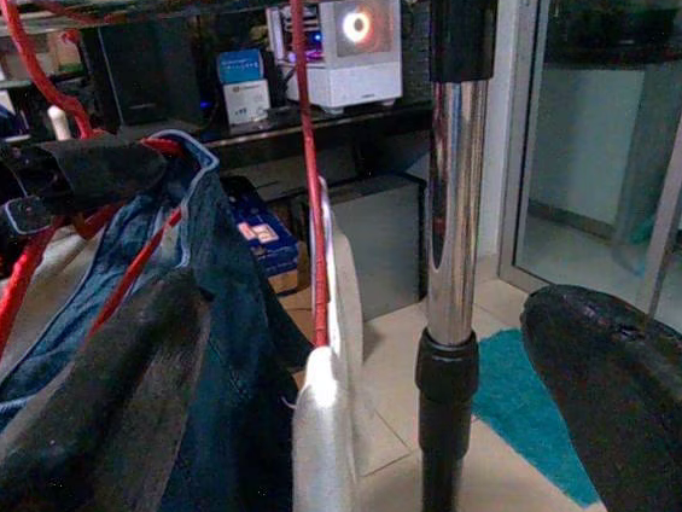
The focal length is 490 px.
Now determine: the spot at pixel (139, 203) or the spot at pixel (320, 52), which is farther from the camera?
The spot at pixel (320, 52).
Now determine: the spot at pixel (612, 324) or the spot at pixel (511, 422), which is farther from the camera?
The spot at pixel (511, 422).
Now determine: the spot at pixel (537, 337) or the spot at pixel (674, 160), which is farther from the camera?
The spot at pixel (674, 160).
